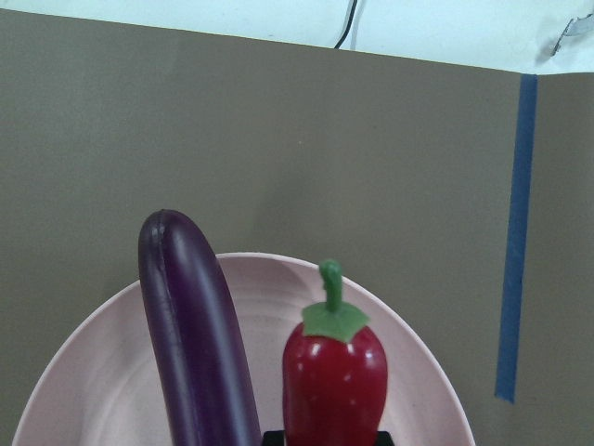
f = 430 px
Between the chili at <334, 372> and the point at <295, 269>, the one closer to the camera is the chili at <334, 372>.
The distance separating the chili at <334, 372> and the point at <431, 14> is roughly 35.4cm.
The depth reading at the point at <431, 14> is 38.3cm.
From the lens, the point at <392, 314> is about 21.4cm away.
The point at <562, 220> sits 25.1cm from the camera.
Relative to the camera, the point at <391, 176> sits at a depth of 26.5cm.
